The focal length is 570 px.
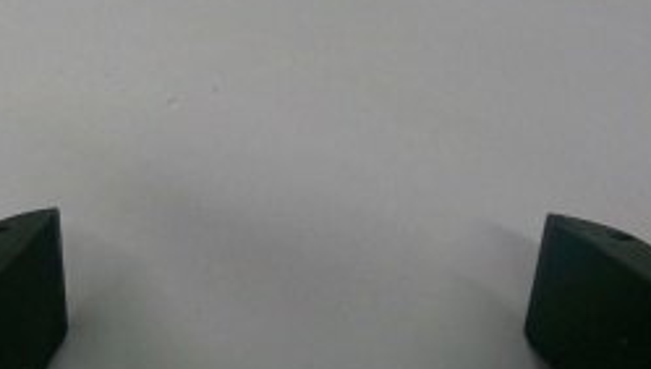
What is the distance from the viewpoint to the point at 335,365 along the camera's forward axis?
10.1 cm

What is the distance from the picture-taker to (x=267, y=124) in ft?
0.40

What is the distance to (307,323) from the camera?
0.10 meters

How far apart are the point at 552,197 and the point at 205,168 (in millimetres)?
71

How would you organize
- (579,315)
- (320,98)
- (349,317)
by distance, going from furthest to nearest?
1. (320,98)
2. (349,317)
3. (579,315)

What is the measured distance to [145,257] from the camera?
10.4 cm

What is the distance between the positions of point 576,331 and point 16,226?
7.9cm

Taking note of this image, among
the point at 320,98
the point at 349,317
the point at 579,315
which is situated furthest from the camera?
the point at 320,98

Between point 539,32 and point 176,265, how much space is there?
4.06 inches

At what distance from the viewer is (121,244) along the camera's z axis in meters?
0.10

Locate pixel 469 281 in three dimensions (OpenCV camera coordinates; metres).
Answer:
(0.026, 0.018, 0.112)

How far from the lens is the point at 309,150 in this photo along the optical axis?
0.12 metres

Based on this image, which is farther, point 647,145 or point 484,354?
point 647,145

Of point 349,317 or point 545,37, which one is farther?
point 545,37

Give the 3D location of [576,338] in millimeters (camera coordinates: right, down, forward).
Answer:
(34, 21, 83)

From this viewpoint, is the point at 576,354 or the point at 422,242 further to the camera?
the point at 422,242

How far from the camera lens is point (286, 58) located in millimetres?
132

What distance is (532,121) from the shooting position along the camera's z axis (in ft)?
0.43

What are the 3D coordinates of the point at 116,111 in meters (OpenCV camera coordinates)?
(-0.046, -0.016, 0.119)

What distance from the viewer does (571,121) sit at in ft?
0.44

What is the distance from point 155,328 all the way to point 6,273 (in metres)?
0.04

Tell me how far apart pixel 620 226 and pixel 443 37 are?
2.22 inches
